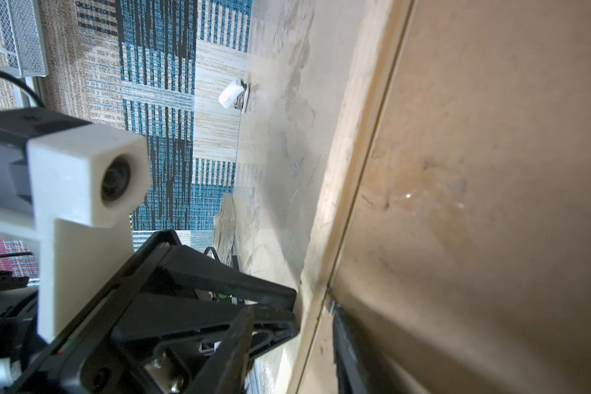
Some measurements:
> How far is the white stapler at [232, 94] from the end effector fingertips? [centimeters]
roughly 38.8 centimeters
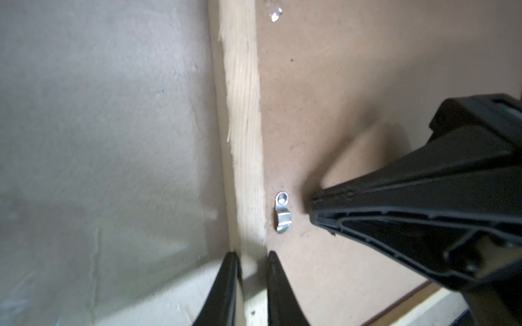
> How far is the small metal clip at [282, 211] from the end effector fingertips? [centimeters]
roughly 3.2 centimeters
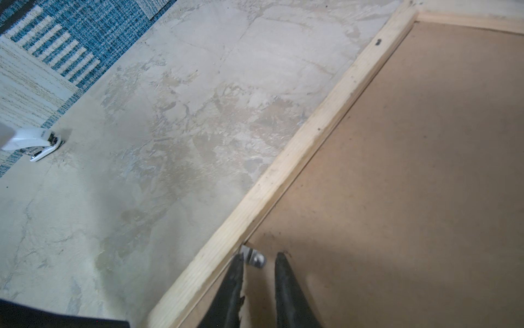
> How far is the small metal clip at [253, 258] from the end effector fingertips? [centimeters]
roughly 1.4 centimeters
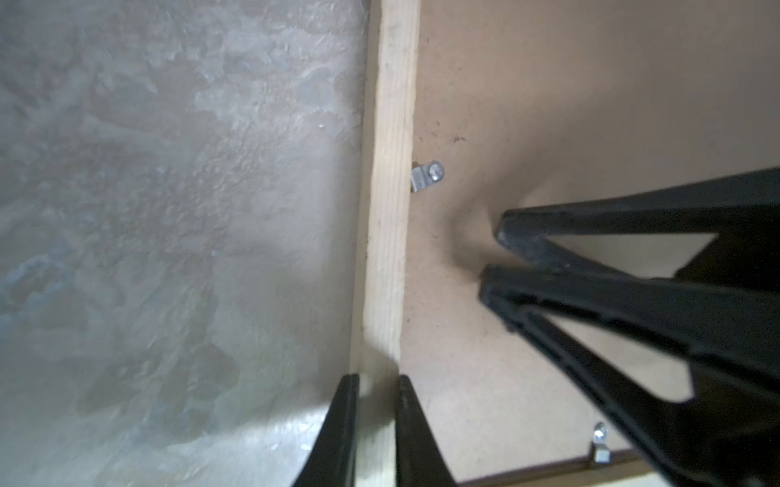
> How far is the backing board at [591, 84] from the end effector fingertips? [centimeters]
roughly 15.6 centimeters
